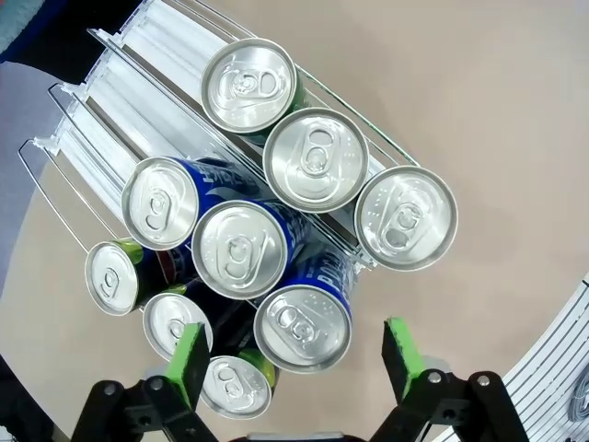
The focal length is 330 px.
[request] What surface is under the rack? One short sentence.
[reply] It is a plain beige tabletop.
[request] How much more remote from the camera is pixel 225,30 than pixel 246,374? Give it in meters.
[reply] About 0.097 metres
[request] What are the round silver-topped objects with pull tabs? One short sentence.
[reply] They are beverage cans.
[request] Depth to pixel 375,233, please. Give it in meters.
[reply] About 0.159 metres
[request] The upright beverage cans located at 303,328: less than 0.24 metres from camera?
[reply] Yes
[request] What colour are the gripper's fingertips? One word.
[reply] Green
